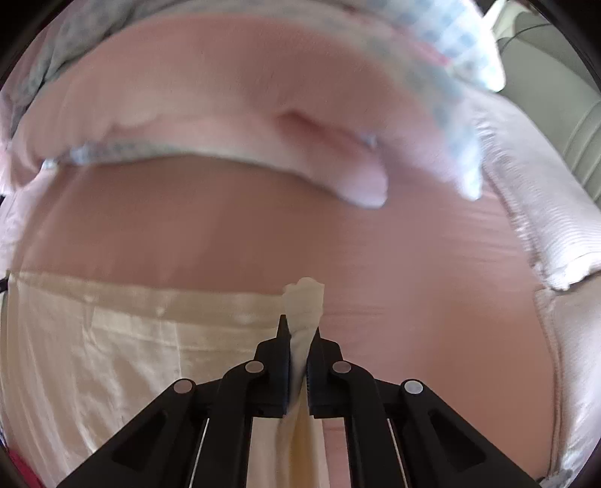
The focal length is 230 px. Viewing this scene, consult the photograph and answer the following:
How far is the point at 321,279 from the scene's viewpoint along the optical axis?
158mm

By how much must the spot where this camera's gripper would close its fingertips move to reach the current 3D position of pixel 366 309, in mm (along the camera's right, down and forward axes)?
(44, -2, 19)

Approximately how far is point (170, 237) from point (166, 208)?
0.038m

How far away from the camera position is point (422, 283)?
157 mm

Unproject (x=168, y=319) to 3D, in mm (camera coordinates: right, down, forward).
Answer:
(-92, 43, 141)

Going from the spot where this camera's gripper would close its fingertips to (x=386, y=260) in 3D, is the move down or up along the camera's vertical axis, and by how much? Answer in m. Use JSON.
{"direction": "up", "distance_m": 0.034}

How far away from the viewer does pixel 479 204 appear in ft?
0.663

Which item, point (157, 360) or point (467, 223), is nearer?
point (157, 360)

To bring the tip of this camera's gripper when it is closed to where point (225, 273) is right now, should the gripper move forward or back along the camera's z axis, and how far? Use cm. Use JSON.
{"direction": "forward", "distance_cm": 3.0}

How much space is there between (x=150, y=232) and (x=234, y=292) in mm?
105

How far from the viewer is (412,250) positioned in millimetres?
170

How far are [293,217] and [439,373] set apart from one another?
163mm

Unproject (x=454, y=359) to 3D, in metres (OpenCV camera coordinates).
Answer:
(0.112, 0.073, 0.127)

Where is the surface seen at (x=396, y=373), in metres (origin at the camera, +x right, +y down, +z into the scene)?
(0.063, 0.075, 0.126)

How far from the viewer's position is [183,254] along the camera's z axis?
0.166 m

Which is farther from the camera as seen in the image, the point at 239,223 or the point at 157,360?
the point at 239,223

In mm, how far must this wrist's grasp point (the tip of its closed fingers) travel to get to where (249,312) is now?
37

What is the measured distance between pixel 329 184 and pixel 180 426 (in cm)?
19.4

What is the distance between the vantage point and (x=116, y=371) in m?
0.117

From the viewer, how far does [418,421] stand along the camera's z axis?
0.155 feet

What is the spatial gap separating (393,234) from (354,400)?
146 millimetres

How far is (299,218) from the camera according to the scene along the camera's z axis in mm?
183

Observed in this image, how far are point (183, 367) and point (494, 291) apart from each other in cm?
25.6

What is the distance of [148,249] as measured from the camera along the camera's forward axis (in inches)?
6.66

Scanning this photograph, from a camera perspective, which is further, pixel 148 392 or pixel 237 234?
pixel 237 234
